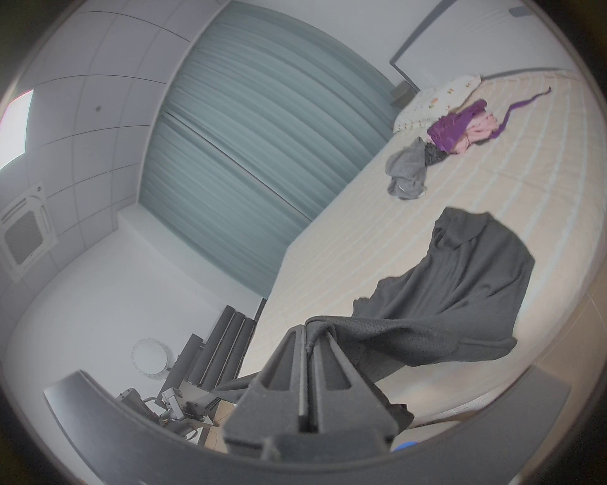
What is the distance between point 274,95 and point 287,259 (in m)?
1.627

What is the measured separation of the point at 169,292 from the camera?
201.3 cm

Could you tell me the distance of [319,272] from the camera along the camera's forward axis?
0.752 meters

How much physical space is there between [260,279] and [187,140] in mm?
2219

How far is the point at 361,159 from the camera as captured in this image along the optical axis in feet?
4.959

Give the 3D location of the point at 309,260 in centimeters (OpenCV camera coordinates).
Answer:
(3.7, 10.4, 98.8)

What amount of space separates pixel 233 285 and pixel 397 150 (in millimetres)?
2737

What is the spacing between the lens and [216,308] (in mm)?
2354

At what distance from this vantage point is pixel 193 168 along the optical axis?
1.726m

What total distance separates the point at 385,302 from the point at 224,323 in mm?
2401

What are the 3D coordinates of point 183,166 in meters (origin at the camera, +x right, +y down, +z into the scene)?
(-1.563, -0.999, 1.721)

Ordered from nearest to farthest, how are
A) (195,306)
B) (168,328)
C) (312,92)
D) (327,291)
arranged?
(327,291)
(312,92)
(168,328)
(195,306)

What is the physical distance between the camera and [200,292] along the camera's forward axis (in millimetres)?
2222

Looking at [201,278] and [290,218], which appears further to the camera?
[201,278]

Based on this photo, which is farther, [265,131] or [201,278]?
[201,278]

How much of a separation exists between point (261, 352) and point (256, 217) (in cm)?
159.2

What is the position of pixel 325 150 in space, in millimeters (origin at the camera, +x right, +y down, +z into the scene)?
(224, -933, 1509)

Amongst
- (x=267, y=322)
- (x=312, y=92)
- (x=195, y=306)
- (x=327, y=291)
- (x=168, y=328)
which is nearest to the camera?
(x=327, y=291)

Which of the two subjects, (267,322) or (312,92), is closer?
(267,322)

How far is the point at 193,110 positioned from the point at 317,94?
4.720 feet

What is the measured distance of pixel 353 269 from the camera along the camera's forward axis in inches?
21.67

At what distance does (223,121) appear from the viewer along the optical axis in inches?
56.36

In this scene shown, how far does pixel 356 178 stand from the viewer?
4.220ft
